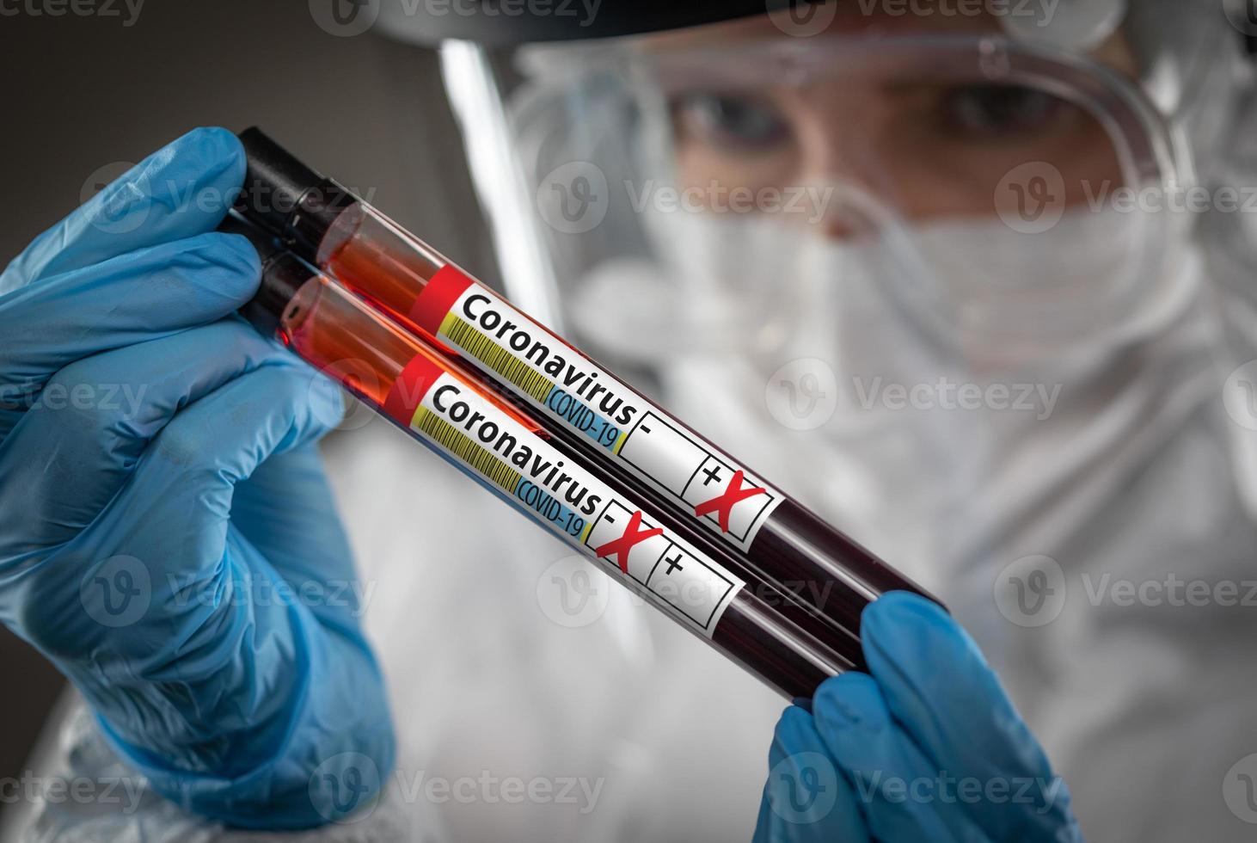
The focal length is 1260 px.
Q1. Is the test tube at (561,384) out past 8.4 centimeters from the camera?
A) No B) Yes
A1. B

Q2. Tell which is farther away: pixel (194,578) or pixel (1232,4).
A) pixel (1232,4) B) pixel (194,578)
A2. A

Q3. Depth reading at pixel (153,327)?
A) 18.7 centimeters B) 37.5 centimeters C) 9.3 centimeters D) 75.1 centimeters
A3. A

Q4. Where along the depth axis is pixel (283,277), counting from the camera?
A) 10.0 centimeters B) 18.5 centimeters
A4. B

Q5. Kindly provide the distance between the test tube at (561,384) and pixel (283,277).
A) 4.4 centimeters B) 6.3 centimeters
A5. A

